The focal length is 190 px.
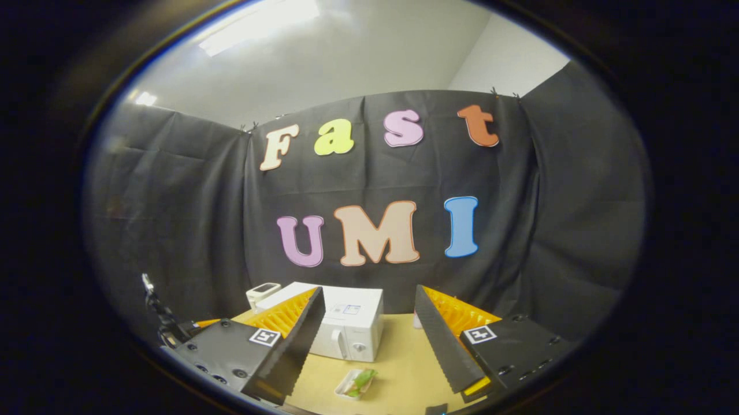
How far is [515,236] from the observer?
0.677 meters

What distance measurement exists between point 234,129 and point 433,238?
4.813 ft

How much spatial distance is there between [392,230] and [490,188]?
516 mm

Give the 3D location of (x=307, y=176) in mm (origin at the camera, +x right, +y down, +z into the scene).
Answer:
(-323, -186, 922)

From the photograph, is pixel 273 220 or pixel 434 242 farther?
pixel 273 220

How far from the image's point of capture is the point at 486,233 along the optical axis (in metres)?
0.717

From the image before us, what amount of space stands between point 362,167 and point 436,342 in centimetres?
83.8

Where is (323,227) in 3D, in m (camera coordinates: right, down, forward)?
(-0.223, 0.108, 0.884)

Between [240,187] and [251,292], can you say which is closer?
[251,292]

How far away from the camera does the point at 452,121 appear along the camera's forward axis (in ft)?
2.514

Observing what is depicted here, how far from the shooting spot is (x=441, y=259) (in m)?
0.761

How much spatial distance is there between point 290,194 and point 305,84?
2.952 feet

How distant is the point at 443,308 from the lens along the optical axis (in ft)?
0.334

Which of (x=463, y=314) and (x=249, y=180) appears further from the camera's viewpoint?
(x=249, y=180)

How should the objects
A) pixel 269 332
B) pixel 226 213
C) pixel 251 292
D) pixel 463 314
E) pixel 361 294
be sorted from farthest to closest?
pixel 226 213 → pixel 251 292 → pixel 361 294 → pixel 463 314 → pixel 269 332

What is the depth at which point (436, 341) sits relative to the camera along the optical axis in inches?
3.07

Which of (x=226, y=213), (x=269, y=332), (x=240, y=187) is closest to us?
(x=269, y=332)

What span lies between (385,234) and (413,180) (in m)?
0.298

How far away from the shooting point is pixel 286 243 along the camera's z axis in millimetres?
939

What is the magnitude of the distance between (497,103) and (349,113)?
0.868 metres

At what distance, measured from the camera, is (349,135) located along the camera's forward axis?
881mm

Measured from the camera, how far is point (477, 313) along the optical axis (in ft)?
0.273

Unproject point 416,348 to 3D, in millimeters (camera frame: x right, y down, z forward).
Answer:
(179, 605, 490)
